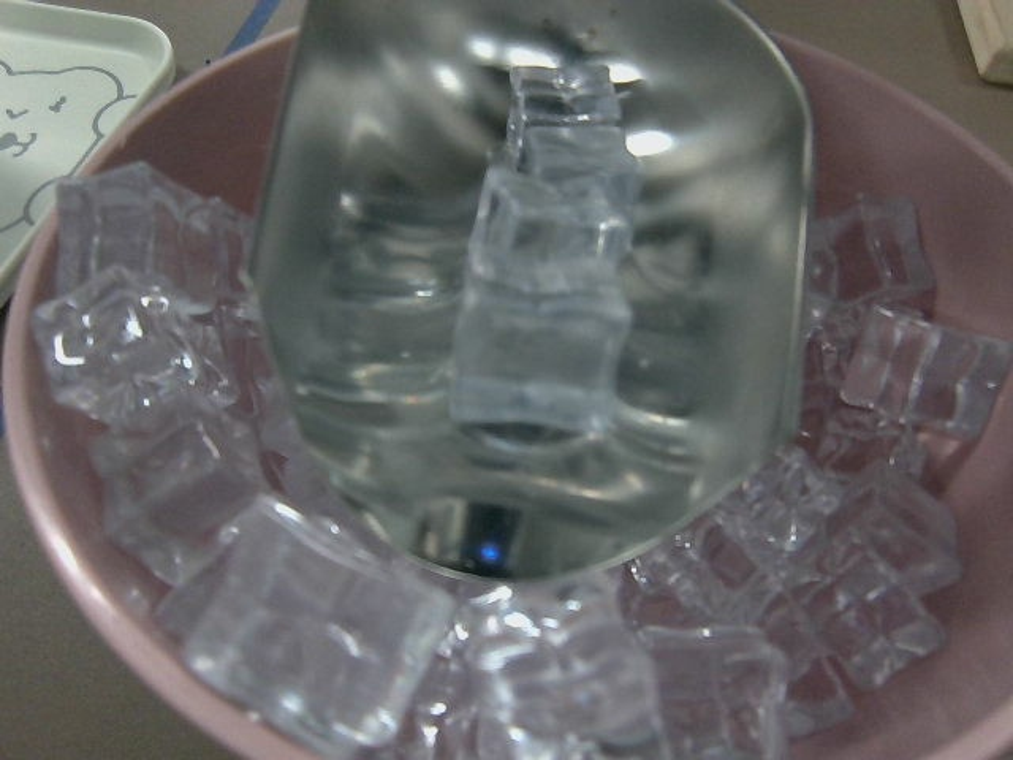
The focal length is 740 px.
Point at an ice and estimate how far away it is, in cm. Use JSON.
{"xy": [915, 371], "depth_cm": 16.3}
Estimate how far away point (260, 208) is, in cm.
16.2
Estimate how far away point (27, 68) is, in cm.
31.4
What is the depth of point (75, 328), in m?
0.13
